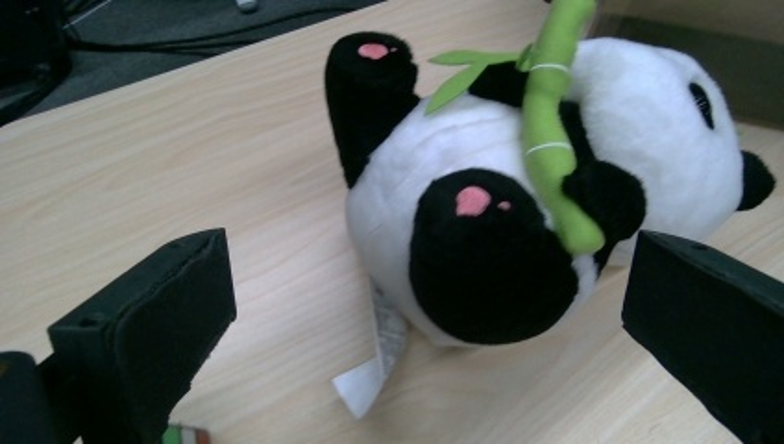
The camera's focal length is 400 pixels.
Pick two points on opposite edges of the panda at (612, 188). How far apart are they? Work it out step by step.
True span: about 21.6 cm
Edge pixels: (350, 188), (771, 188)
Span in pixels = 771 - 350 = 421 px
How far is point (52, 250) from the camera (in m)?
0.27
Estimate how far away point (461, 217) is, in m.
0.13
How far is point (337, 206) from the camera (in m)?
0.28
